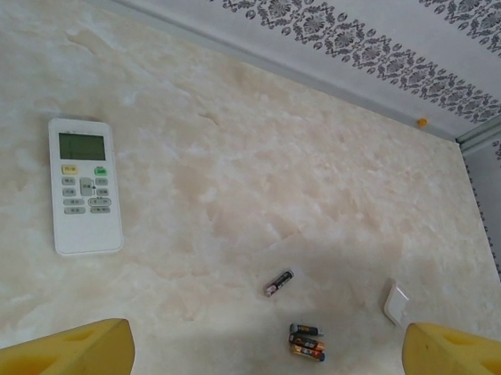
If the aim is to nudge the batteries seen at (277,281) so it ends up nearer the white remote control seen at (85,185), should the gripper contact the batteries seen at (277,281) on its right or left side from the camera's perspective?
right
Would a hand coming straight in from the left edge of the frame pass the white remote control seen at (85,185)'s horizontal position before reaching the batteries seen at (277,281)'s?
yes
